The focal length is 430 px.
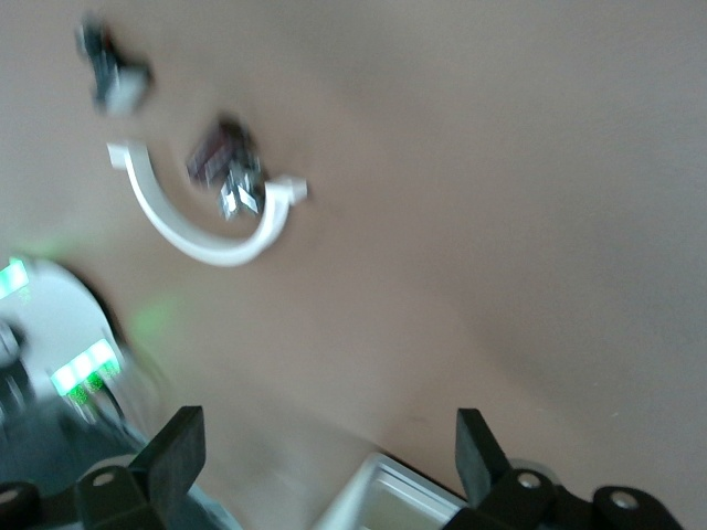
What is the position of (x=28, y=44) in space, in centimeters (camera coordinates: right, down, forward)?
(-30.5, -20.9, 39.5)

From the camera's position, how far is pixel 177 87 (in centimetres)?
35.9

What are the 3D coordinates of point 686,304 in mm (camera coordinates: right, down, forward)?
(228, 24, 293)

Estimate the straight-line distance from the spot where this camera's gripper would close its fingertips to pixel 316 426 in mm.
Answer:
387

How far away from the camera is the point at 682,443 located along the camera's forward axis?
34.9 cm

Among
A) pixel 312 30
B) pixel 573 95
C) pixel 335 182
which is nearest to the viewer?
pixel 573 95

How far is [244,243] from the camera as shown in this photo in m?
0.407

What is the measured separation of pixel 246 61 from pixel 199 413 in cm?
27.4

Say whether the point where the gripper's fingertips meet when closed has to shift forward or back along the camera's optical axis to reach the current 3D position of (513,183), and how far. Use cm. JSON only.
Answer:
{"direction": "forward", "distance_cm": 13.3}

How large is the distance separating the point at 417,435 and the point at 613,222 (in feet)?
0.981

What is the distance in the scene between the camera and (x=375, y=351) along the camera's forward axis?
0.425 m

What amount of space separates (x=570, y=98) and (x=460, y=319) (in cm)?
18.8

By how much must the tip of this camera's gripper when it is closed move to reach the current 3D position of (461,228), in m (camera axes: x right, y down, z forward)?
(0.090, -0.094, 0.163)

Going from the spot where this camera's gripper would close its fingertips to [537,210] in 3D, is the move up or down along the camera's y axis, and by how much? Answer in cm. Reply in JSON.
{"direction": "up", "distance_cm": 10.4}

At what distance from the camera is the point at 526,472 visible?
11.0 cm

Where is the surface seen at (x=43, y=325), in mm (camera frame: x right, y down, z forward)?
(-375, 66, 507)

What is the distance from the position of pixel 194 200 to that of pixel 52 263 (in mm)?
292

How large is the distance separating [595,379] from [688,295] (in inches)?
3.87

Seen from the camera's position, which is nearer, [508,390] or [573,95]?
[573,95]

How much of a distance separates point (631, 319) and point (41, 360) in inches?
24.18

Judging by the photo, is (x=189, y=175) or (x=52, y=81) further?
(x=52, y=81)

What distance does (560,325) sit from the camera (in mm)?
337

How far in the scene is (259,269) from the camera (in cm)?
43.0

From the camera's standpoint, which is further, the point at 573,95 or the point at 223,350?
the point at 223,350

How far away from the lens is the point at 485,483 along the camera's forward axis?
0.115 metres

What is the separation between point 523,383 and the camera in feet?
1.243

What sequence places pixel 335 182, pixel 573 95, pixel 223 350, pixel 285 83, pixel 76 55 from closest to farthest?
pixel 573 95
pixel 285 83
pixel 335 182
pixel 76 55
pixel 223 350
